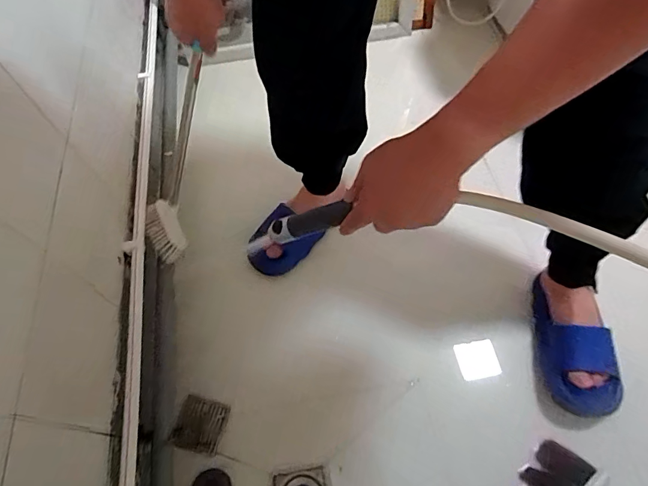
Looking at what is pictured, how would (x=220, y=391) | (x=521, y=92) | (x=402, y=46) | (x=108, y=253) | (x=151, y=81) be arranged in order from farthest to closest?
(x=402, y=46)
(x=151, y=81)
(x=220, y=391)
(x=108, y=253)
(x=521, y=92)

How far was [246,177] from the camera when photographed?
969 mm

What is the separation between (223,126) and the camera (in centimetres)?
96.4

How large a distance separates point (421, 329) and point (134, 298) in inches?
25.56

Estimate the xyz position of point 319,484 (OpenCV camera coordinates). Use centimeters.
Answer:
(-0.9, 42.6, 73.0)

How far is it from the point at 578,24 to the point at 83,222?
685 mm

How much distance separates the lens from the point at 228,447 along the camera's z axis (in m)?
0.769

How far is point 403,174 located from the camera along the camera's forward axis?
38.0 cm

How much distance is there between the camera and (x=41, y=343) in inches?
19.82

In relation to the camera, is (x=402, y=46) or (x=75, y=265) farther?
(x=402, y=46)

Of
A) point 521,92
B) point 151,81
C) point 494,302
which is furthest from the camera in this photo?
point 151,81

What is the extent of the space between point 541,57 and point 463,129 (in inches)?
2.87

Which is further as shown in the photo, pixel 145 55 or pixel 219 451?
pixel 145 55

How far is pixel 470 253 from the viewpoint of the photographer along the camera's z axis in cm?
101.1

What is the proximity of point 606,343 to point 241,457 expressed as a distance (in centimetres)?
69.0

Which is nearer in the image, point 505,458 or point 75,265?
point 75,265

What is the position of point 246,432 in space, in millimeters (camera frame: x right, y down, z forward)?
(-147, 360, 783)

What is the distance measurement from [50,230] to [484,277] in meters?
0.864

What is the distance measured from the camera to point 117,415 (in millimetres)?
629

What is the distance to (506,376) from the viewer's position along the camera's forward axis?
2.739 feet

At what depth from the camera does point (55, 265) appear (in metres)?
0.553

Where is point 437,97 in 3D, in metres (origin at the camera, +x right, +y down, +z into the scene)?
(0.394, -0.504, 1.430)

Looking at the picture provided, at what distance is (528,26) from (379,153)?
156mm
